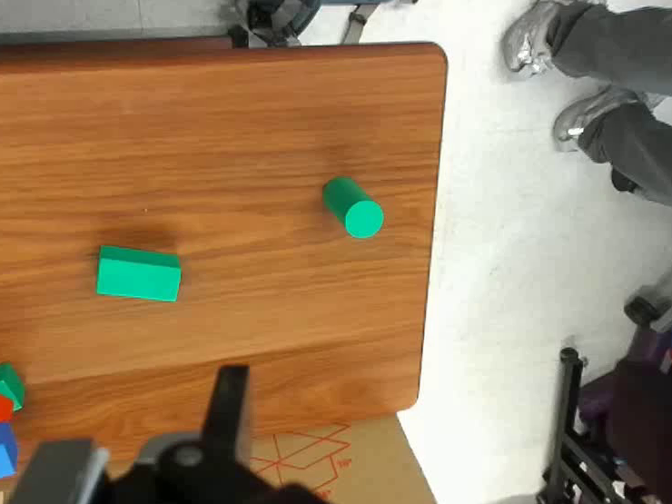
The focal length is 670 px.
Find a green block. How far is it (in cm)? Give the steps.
Location: (138, 272)
Endpoints: (98, 269), (180, 278)
Apparent size = √((180 - 98)² + (278 - 269)²) = 82 px
True size ≈ 5.9 cm
Distance = focal length × true size / apparent size = 670 × 5.9 / 82 = 48.2 cm
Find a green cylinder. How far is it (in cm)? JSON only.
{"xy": [352, 204], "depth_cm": 49.0}
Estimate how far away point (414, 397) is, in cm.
66.9
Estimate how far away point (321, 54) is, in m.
0.486
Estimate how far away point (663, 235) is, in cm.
170.0
